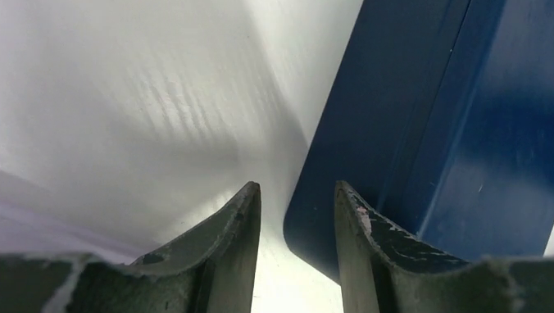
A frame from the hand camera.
| 3D distance between point [207, 84] and the box at [473, 108] | 103 millimeters |
| measured depth of point [367, 71] | 160 millimeters |
| point [363, 122] ↔ point [511, 28] distance | 70 millimeters |
| the box at [473, 108] depth estimate | 128 millimeters |
| range point [221, 176] to point [467, 114] | 101 millimeters |
